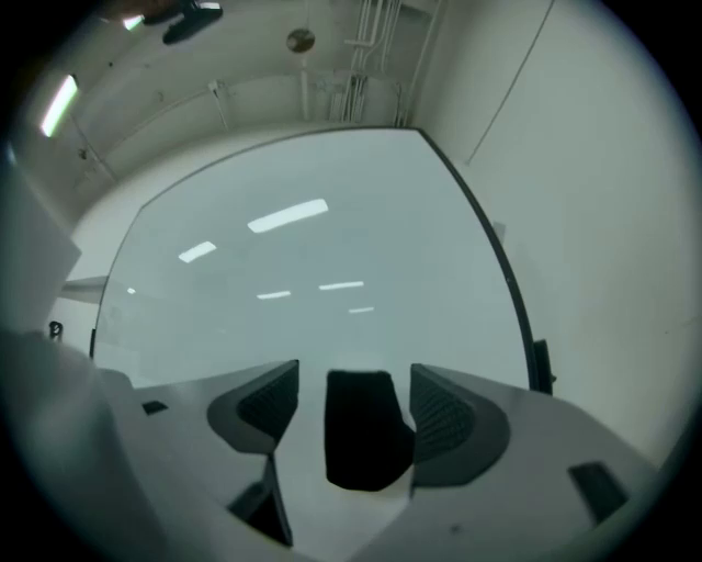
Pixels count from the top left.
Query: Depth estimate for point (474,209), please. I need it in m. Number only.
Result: 0.23
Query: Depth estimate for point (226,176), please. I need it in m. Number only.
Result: 0.32
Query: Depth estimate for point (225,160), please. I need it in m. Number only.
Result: 0.37
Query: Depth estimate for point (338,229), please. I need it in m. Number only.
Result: 0.22
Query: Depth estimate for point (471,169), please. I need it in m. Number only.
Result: 0.80
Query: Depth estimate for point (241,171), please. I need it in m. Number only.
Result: 0.32
